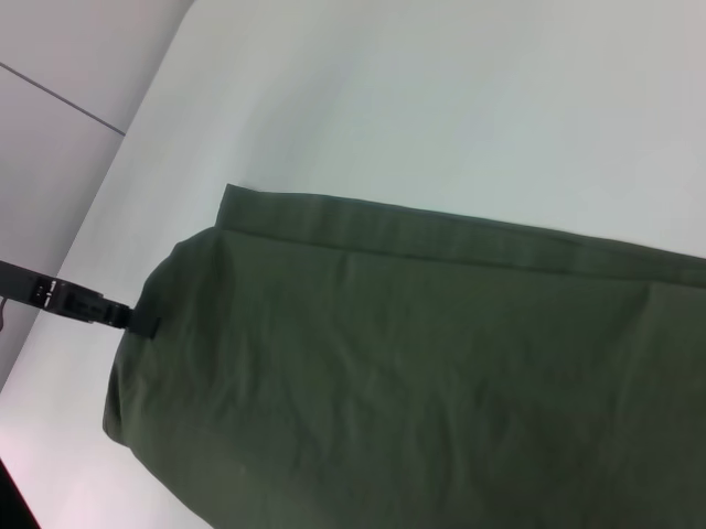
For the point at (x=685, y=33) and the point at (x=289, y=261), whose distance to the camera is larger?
The point at (x=289, y=261).
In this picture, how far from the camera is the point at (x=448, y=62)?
44.5 cm.
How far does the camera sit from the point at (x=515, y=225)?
35.4 cm.
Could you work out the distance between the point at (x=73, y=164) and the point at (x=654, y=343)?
74.5 cm.
